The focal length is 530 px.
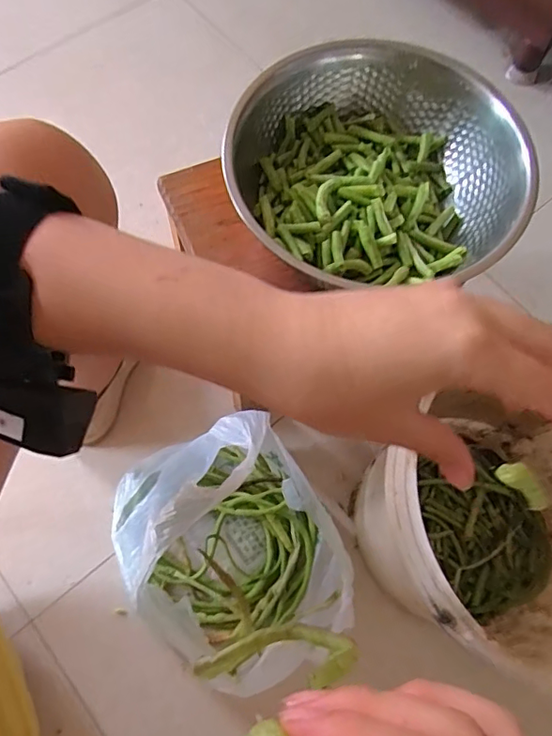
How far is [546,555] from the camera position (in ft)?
2.153

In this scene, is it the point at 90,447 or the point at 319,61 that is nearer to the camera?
the point at 319,61

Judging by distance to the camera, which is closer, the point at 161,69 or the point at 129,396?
the point at 129,396

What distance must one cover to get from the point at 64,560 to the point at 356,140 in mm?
583

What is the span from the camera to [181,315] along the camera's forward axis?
19.1 centimetres

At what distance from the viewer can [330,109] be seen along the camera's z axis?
49.8 cm

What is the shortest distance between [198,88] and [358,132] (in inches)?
27.01

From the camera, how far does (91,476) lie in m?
0.681

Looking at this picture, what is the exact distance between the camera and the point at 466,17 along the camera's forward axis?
1036 mm

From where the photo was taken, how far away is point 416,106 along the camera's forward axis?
0.495 m

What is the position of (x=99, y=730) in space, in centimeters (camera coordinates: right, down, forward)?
(-20.1, 41.2, 59.3)

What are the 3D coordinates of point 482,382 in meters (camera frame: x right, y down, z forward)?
(0.075, 0.005, 0.193)

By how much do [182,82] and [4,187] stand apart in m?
0.975

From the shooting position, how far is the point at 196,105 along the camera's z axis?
1069 millimetres

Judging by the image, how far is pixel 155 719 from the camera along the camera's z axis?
0.599m

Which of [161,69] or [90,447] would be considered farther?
[161,69]

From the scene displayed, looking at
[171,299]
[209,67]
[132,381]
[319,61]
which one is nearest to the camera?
[171,299]

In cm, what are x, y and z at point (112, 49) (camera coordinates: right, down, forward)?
(-30.9, -60.2, 98.8)

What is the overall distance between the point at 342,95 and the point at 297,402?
0.406m

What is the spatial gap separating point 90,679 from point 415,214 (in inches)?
24.61

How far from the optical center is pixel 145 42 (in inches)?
40.84

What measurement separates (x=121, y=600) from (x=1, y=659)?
14.0 centimetres

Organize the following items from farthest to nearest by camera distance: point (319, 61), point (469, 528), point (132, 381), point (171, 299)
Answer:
point (132, 381)
point (469, 528)
point (319, 61)
point (171, 299)
